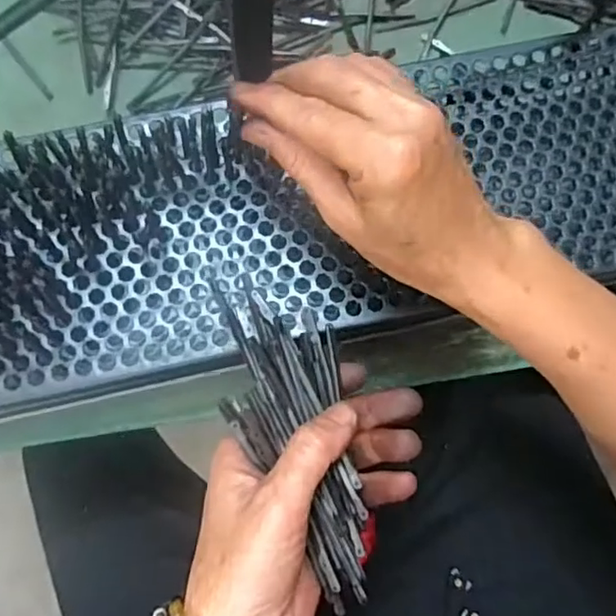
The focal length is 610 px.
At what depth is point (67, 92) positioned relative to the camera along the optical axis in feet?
1.37

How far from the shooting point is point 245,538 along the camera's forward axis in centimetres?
25.4

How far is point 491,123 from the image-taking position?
34.3cm

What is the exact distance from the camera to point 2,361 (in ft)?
0.99

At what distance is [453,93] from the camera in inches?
13.52

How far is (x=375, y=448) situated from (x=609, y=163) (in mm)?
208

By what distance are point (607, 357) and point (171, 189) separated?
22.7cm

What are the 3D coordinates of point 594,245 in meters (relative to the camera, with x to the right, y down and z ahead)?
(0.154, -0.036, 0.335)

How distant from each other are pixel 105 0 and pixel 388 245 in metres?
0.32

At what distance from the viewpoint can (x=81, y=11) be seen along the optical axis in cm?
41.5

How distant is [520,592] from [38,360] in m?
0.34

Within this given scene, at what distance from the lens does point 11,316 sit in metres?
0.30

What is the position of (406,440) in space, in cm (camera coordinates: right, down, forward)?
(4.3, 5.8, 28.1)

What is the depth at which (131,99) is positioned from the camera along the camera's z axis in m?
0.42

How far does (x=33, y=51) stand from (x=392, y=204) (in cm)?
32.4

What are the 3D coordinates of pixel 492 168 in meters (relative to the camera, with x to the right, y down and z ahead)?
(0.101, -0.079, 0.338)

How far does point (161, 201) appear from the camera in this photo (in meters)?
0.32

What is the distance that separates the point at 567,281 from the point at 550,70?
0.486ft
